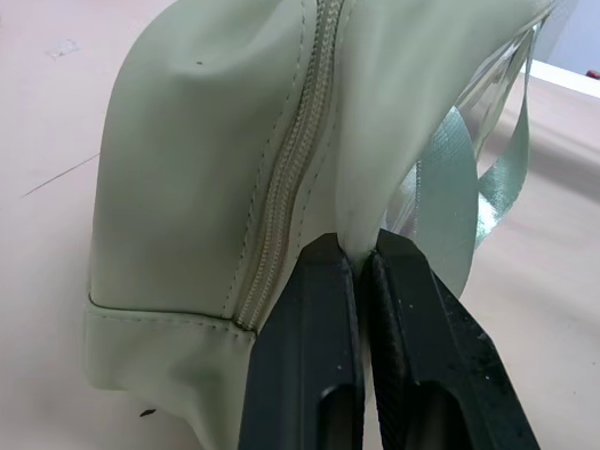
**Report the depth value at the surface at (342, 173). (in millimetres)**
The depth is 89 mm.

**If I'm looking through this camera, how far away is the surface at (239, 30) (millimetres)?**
105 mm from the camera.

**How far apart, point to point, are the surface at (142, 250) and the surface at (554, 283) (millimetres)?**
266 mm or so.

**How far is the surface at (184, 190) from me, looking through this camera (millimetres)?**
Roughly 107 mm.

**Which of the surface at (168, 336) and the surface at (519, 328) is at the front, depth-wise?**
I'd say the surface at (168, 336).

**I want to know how far the surface at (142, 250) is from the camera. (in millimetres)**
That's 113 mm.

